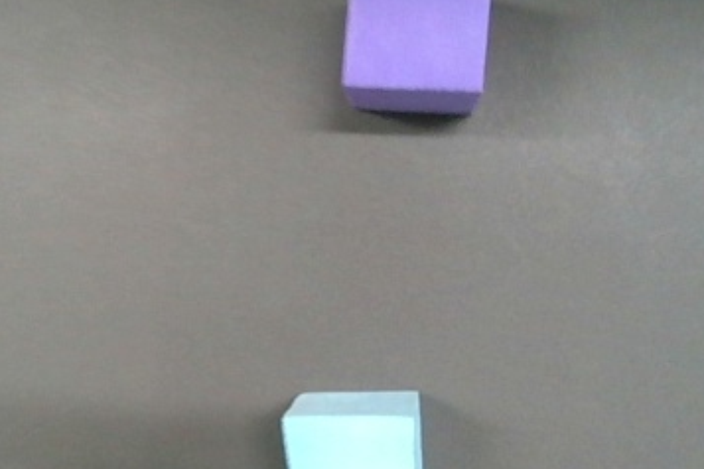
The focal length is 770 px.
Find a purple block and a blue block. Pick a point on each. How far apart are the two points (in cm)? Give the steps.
Purple block: pixel (417, 16), depth: about 33.9 cm
Blue block: pixel (352, 444), depth: about 33.4 cm
Offset across the image: about 19.2 cm
Depth offset = 33.9 - 33.4 = 0.5 cm
Straight-line distance = sqrt(offset across the image^2 + depth offset^2) = sqrt(19.2^2 + 0.5^2) = 19.2 cm
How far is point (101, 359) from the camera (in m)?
0.431
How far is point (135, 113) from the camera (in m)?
0.422
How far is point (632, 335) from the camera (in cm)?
37.3
